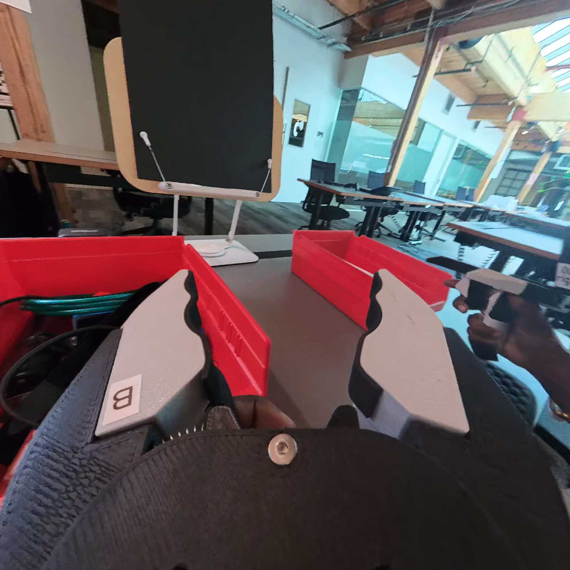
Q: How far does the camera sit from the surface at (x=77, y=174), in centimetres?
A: Around 136.8 cm
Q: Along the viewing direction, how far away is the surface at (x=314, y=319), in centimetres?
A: Around 43.7 cm
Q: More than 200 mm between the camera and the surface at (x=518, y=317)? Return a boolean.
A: True
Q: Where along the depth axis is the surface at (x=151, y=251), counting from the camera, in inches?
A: Around 14.8 in
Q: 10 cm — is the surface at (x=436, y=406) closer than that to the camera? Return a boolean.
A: True
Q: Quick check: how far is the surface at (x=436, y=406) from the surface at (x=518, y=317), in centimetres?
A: Around 31.7 cm
